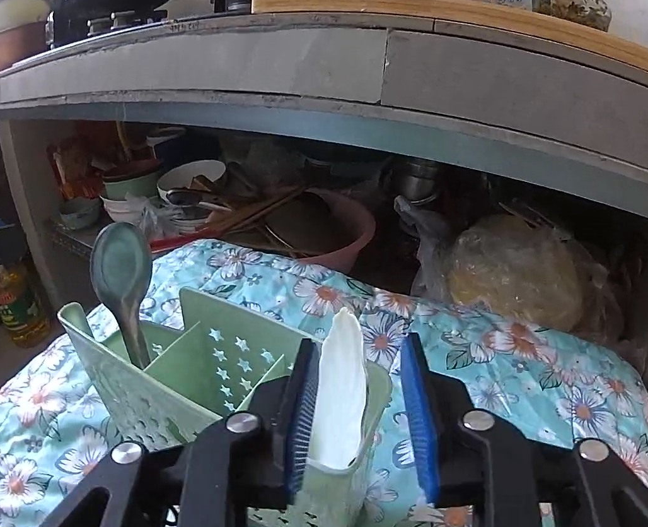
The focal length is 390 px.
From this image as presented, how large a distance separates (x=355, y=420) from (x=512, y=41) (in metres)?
0.237

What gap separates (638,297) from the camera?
1.512 ft

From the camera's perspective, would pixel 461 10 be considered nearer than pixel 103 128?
Yes

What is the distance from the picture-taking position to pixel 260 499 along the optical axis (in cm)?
6.6

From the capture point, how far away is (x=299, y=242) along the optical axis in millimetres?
608

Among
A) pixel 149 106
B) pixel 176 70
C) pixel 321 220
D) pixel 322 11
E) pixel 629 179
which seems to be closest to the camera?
pixel 629 179

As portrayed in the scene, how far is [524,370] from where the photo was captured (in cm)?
32.3

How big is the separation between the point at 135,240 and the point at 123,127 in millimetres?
973

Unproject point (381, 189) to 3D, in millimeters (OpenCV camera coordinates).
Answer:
(118, -155, 792)

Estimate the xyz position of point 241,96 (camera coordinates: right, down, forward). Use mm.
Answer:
(-73, -143, 308)

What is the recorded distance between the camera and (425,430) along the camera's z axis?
76mm

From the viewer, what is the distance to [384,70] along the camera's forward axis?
0.247 meters

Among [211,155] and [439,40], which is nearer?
[439,40]

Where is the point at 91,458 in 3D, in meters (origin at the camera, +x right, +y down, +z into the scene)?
(-0.192, 0.157, 0.244)

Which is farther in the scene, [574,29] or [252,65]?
[252,65]

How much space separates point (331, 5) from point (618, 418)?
43.5 cm

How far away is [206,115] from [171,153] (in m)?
0.676

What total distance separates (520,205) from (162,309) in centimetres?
47.8

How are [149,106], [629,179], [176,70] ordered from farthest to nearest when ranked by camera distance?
1. [149,106]
2. [176,70]
3. [629,179]

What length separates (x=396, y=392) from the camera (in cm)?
31.5

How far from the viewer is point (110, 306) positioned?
0.735 ft

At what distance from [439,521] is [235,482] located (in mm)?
218

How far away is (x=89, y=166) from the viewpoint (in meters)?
0.923
